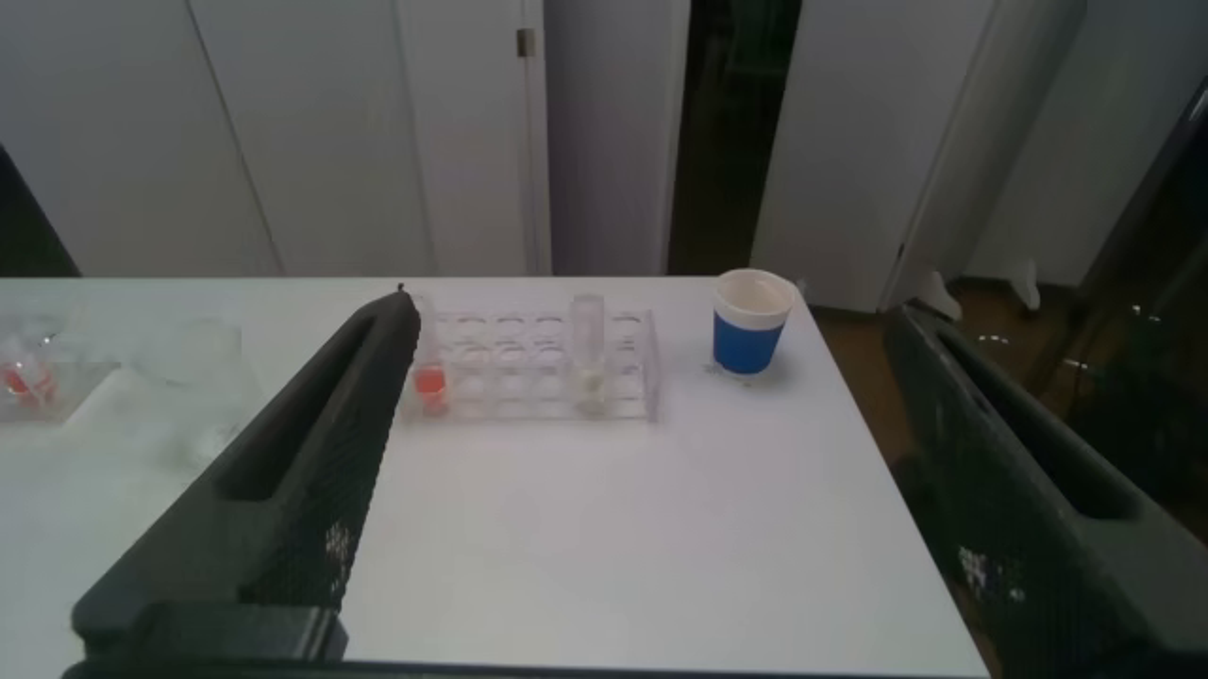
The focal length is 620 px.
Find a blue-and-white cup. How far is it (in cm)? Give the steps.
Position in the image: (752, 295)
Opposite edges: (725, 367), (763, 273)
Size in the image = √((763 − 725)² + (367 − 273)²) = 101 px
Physical size ≈ 10.0 cm
Distance = focal length × physical size ÷ size in the image = 620 × 10.0 ÷ 101 = 61.4 cm
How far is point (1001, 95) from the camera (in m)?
1.482
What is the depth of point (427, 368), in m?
0.557
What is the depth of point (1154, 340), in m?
1.395
